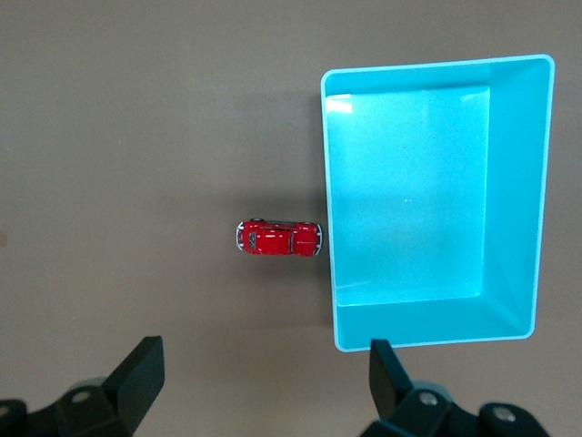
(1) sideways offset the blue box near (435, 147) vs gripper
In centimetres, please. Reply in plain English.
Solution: In the left-right direction, the blue box near (435, 147) is displaced from the claw by 20.5 cm to the right.
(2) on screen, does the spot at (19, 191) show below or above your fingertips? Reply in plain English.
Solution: In the picture, the spot at (19, 191) is above the fingertips.
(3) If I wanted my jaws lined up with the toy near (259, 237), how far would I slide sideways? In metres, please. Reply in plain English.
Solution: Measured sideways from the fingers, the position of the toy near (259, 237) is 0.030 m to the left.
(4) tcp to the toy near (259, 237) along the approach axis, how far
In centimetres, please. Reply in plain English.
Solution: Depth-wise, along the approach, the toy near (259, 237) lies in front of the fingers by 29.6 cm.
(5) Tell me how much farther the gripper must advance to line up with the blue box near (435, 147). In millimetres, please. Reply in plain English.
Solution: In the pointing direction, the distance still to close between the jaws and the blue box near (435, 147) is 323 mm.
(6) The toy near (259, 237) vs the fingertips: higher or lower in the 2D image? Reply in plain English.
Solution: In the 2D image, the toy near (259, 237) appears higher than the fingertips.
